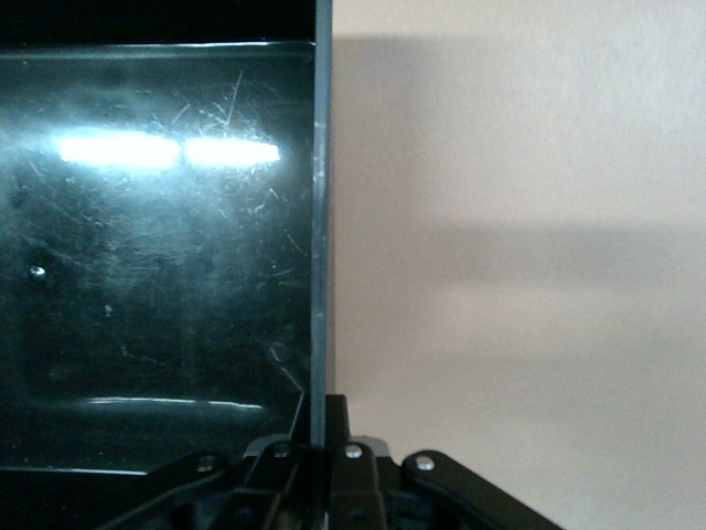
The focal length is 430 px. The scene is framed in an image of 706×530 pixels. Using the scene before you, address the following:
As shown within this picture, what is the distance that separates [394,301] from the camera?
21.6 centimetres

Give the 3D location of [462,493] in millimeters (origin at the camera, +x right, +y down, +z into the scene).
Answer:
(25, 53, 100)

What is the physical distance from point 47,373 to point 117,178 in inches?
4.60

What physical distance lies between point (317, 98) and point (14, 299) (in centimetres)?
21.5

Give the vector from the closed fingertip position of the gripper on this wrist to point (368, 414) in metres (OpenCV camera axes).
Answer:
(0.018, 0.020, 0.067)

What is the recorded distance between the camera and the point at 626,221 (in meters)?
0.203

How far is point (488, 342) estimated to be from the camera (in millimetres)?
220

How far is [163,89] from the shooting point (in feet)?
0.671

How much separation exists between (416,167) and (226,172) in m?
0.092

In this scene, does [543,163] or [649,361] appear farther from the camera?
[649,361]

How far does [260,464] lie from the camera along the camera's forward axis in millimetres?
113

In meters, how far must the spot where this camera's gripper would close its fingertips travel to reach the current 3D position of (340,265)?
0.078

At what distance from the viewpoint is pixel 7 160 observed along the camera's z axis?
21.3cm

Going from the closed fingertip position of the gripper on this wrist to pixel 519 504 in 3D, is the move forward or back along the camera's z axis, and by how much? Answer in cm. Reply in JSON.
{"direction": "back", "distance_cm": 6.6}

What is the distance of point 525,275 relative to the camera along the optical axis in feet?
0.692

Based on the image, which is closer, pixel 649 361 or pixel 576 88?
pixel 576 88

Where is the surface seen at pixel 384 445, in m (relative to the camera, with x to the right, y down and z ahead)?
(0.014, 0.085, 0.202)

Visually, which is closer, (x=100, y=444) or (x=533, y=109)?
(x=533, y=109)

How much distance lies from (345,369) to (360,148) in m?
0.112

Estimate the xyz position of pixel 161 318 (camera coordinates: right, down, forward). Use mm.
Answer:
(-103, 27, 225)

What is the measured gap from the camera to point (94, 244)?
0.220m

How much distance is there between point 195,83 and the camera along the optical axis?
0.667 feet

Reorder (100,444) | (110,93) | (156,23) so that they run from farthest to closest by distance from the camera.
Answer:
(100,444), (110,93), (156,23)

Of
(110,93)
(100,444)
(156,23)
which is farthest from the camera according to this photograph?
(100,444)

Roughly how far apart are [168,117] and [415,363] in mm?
175

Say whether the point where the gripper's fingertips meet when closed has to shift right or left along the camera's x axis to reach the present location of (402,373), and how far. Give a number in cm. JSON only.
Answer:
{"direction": "right", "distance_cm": 3.5}

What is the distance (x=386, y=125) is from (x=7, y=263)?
0.210 meters
